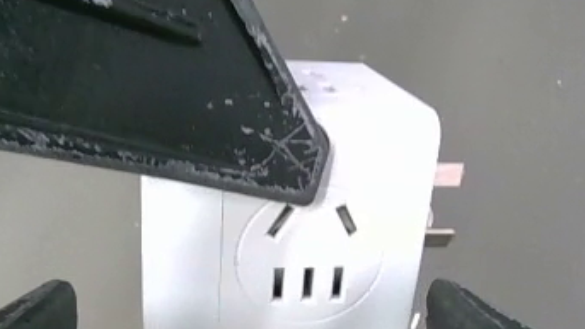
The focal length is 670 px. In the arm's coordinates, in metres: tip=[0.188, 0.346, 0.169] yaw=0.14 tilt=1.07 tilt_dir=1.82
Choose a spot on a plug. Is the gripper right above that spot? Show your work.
Plug: pixel (254, 283)
Spot straight below the gripper: (250, 295)
Gap right in the image: about 0.004 m
Gap up in the image: about 0.002 m
Image right, in the arm's axes = (cos(yaw), sin(yaw)) = (cos(0.14), sin(0.14)) = (0.990, 0.140)
Image up, in the arm's axes = (-sin(yaw), cos(yaw)) = (-0.140, 0.990)
Move = gap right * image right + gap up * image up = 0.004 * (0.990, 0.140) + 0.002 * (-0.140, 0.990) = (0.004, 0.003) m
New position = tip + move = (0.188, 0.346) + (0.004, 0.003) = (0.192, 0.349) m
Distance to move = sqrt(0.004^2 + 0.003^2) = 0.005 m
Lined up (within 0.02 m)? 0.005 < 0.02, so yes
